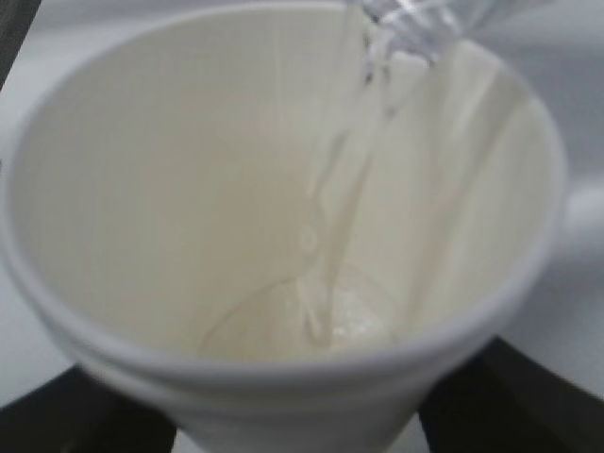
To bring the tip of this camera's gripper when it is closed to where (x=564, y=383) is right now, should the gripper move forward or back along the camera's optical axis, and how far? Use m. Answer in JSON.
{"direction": "back", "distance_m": 0.048}

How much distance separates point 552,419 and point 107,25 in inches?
14.35

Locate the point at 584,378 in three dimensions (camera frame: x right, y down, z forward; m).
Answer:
(0.096, 0.058, 0.159)

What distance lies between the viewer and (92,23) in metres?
0.341

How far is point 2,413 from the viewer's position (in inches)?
2.60

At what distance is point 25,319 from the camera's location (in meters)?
0.190

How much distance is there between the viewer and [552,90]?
0.253m

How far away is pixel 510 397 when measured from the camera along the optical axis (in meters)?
0.069

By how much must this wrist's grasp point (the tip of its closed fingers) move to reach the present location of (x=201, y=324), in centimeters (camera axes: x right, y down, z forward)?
(-3.2, 1.2, 2.8)

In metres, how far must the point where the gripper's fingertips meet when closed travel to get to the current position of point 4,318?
0.141

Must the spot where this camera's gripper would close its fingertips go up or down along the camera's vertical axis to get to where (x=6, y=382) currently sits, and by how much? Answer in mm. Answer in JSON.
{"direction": "down", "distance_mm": 40}

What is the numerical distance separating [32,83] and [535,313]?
314 millimetres

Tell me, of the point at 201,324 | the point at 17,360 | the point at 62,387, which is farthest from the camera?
the point at 17,360

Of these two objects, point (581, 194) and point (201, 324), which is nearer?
point (201, 324)

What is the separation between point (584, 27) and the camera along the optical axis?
288 mm

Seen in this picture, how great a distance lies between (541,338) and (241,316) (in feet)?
0.355

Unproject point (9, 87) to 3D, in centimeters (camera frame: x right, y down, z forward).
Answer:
(-18.8, -7.8, 29.9)

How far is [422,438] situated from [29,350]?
0.149 meters

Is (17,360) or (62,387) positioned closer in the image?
(62,387)

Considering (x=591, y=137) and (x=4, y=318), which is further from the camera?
(x=591, y=137)

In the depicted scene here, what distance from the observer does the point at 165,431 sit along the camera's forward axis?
94 mm

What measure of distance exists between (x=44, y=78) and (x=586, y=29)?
13.52 inches

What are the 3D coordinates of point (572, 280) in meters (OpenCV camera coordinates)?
(0.104, 0.028, 0.181)

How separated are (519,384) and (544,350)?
109 mm

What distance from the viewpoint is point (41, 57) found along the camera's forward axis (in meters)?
0.318

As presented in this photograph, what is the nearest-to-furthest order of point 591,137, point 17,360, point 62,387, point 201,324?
point 62,387 → point 201,324 → point 17,360 → point 591,137

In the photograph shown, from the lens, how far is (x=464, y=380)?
8.1cm
